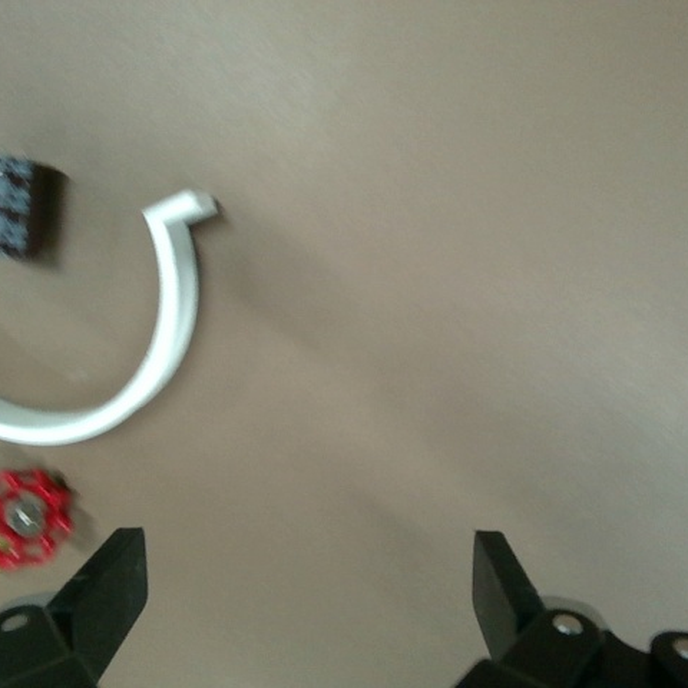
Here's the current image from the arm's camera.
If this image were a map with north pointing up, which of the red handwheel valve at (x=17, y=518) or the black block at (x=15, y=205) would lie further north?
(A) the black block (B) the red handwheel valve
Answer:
A
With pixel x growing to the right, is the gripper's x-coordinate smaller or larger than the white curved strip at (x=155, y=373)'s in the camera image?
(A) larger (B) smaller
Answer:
A
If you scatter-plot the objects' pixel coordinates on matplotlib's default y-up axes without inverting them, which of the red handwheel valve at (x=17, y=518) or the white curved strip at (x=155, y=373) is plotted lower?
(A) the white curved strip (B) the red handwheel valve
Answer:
A
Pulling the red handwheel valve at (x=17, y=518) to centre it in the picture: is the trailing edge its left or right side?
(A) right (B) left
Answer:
B
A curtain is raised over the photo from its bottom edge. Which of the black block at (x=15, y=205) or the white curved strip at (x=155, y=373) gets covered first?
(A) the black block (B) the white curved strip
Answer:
B
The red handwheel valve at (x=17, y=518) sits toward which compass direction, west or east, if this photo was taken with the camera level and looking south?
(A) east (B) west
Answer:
A
